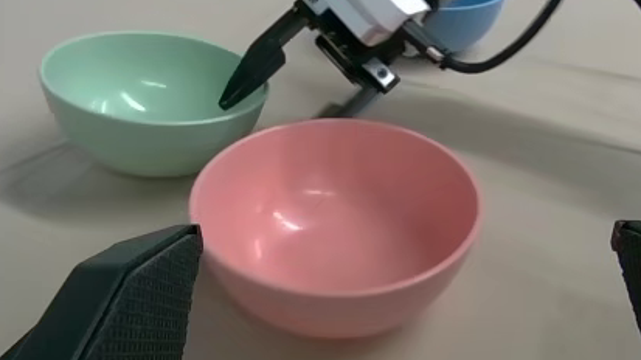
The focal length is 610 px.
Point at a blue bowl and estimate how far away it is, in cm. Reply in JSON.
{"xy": [467, 17], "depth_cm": 47.4}
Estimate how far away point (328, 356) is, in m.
0.262
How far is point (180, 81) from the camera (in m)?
0.409
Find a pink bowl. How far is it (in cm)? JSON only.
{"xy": [340, 222], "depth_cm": 33.0}
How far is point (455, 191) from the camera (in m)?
0.298
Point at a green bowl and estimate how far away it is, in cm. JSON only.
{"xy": [132, 95], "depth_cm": 40.6}
